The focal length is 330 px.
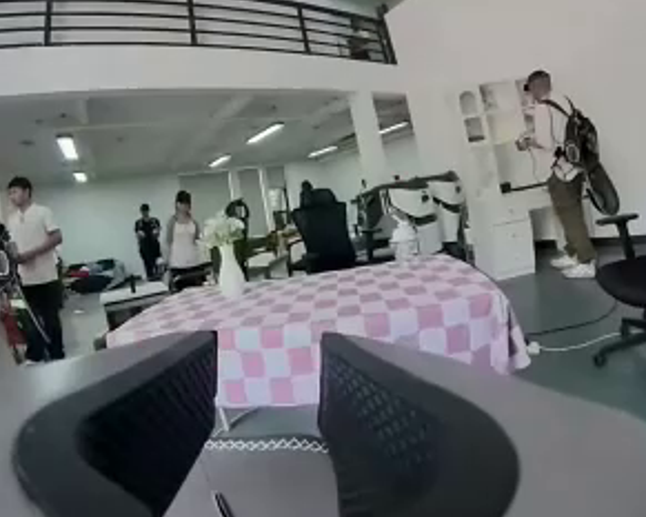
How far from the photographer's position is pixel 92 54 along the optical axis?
2107 millimetres

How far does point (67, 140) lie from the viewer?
311.8 cm

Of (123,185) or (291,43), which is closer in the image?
(291,43)

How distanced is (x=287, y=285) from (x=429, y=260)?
576 millimetres

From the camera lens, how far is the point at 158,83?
2.506 meters

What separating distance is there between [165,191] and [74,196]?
1810mm

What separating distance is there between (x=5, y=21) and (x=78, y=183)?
3990mm

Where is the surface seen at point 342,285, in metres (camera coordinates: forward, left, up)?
(1.251, -0.073, -0.098)

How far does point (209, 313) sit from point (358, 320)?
0.507 meters

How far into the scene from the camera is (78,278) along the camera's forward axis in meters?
5.588

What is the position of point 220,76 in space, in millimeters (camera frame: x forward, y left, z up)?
(2852, 981, 1777)

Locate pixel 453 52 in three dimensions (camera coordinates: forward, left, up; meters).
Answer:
(3.386, -1.632, 2.311)

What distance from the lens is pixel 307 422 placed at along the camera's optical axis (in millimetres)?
1641

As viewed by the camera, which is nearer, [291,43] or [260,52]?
[260,52]

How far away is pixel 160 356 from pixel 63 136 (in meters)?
4.429

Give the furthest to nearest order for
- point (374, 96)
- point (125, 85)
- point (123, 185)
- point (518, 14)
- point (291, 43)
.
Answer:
1. point (123, 185)
2. point (374, 96)
3. point (291, 43)
4. point (518, 14)
5. point (125, 85)

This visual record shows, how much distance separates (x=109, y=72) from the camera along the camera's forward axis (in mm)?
2229

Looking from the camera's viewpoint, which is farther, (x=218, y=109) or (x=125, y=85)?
(x=218, y=109)

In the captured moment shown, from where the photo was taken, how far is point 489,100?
3.186 m

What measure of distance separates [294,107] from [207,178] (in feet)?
9.202

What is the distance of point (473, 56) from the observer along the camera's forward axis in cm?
324.6

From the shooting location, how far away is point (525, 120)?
3.076 meters

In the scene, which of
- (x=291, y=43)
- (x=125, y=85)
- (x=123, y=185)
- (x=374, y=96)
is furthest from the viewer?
(x=123, y=185)
